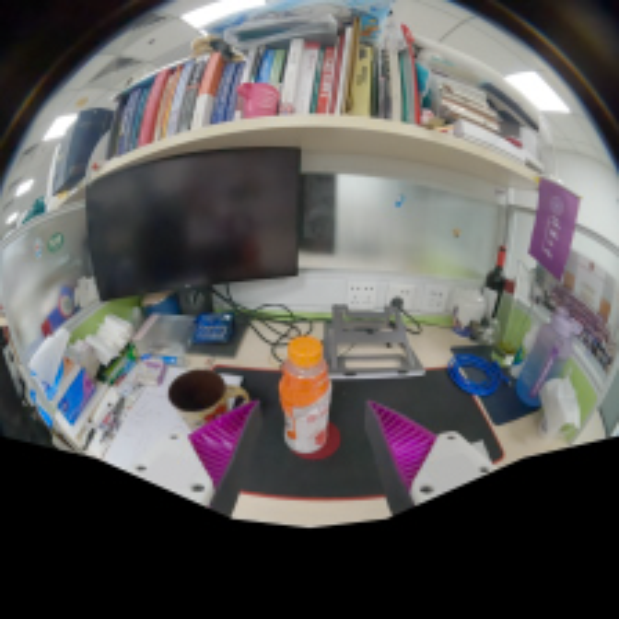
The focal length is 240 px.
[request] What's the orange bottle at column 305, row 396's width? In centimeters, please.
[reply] 5.7 centimeters
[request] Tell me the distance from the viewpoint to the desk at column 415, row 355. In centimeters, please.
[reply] 54.5 centimeters
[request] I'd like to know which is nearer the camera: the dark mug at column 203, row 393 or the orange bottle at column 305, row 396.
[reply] the orange bottle
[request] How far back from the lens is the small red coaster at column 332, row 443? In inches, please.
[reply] 13.4 inches
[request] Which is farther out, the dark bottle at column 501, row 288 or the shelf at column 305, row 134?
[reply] the dark bottle
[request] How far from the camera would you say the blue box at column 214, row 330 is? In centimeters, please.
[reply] 57.7 centimeters
